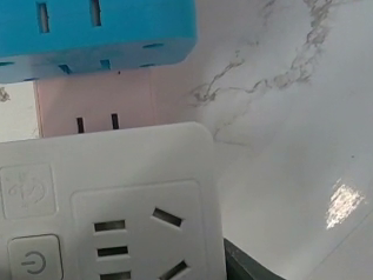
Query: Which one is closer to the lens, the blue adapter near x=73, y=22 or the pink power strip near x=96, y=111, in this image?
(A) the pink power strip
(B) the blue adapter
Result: B
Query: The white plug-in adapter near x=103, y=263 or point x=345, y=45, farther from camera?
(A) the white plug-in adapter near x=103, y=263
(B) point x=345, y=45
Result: B
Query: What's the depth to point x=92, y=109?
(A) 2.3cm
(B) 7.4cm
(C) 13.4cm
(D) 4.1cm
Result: C
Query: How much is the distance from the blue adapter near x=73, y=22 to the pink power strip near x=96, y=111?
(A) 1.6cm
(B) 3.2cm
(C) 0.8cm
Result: B
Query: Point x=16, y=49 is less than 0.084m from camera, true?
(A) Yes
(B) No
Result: B
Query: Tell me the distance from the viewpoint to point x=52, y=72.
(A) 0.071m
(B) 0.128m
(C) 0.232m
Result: B
